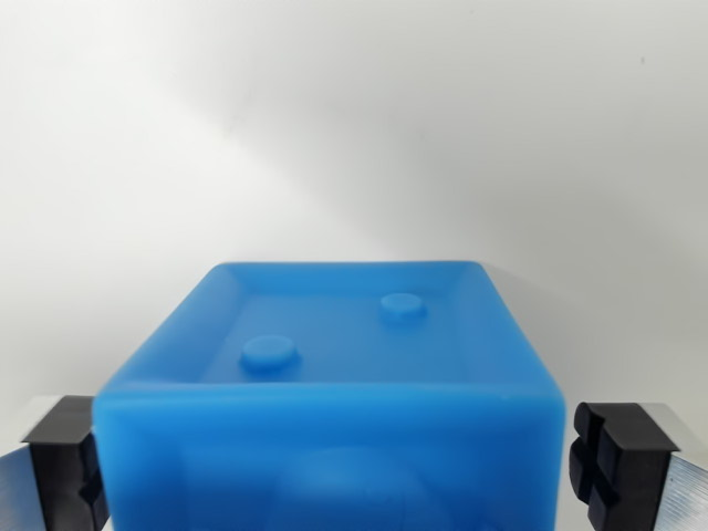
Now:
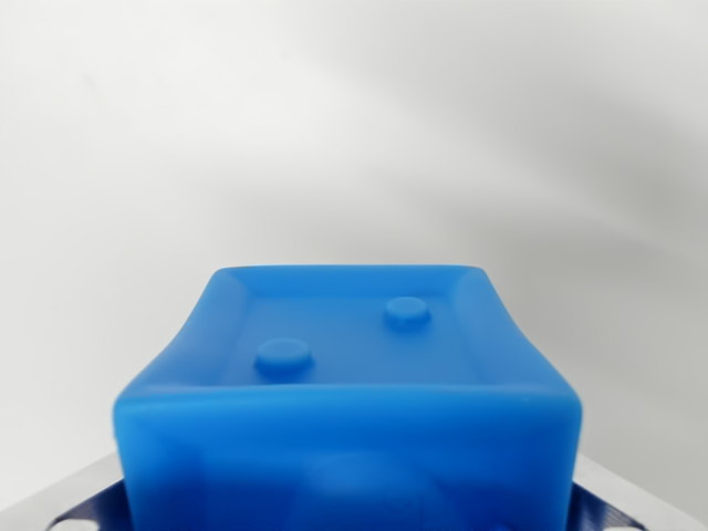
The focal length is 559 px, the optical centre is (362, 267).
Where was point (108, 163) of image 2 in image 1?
out of view
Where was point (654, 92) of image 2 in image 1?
out of view
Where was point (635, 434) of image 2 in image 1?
out of view
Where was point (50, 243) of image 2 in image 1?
out of view
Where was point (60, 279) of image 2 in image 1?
out of view
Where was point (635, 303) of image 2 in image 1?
out of view
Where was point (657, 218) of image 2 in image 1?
out of view
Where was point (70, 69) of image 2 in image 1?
out of view
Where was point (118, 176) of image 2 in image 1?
out of view
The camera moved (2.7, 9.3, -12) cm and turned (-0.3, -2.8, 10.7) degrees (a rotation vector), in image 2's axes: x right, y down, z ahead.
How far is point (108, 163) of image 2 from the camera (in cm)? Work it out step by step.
Match in image 1: out of view, so can't triangulate
Depth ≈ 24.8 cm
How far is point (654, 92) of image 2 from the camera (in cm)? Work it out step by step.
Match in image 1: out of view, so can't triangulate
Depth ≈ 23.8 cm
